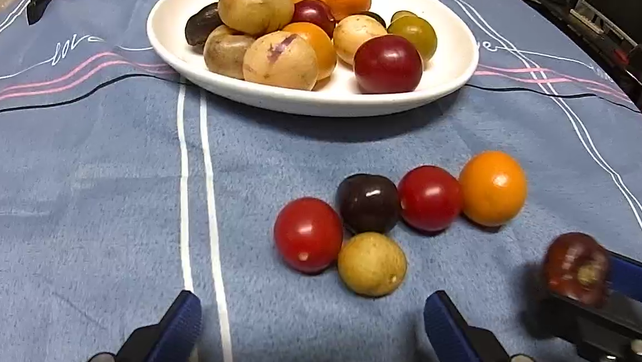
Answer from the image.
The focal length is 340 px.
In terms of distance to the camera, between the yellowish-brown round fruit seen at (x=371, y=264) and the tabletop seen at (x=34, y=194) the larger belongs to the tabletop.
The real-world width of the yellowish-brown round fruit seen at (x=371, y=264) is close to 2.7 centimeters.
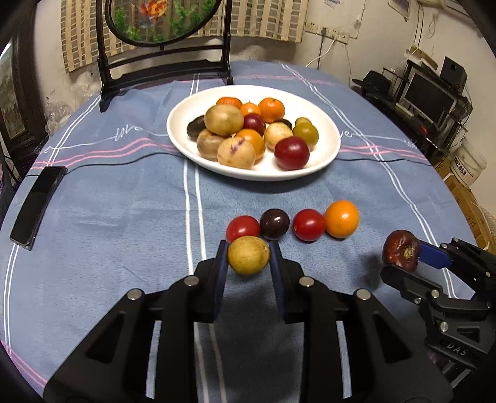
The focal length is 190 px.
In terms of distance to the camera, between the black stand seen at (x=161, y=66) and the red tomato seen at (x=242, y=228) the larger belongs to the black stand.
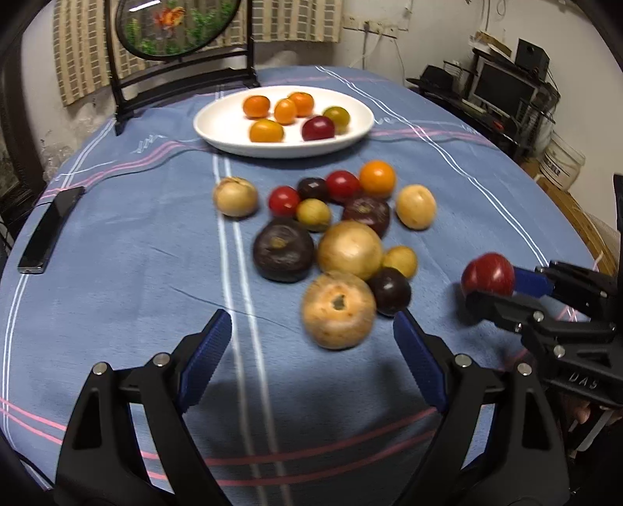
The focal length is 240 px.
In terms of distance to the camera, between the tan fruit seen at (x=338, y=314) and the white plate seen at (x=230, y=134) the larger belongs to the white plate.
